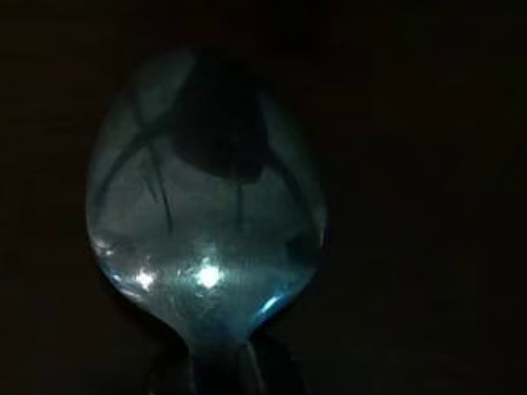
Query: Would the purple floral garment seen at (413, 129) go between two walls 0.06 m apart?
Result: no purple floral garment in view
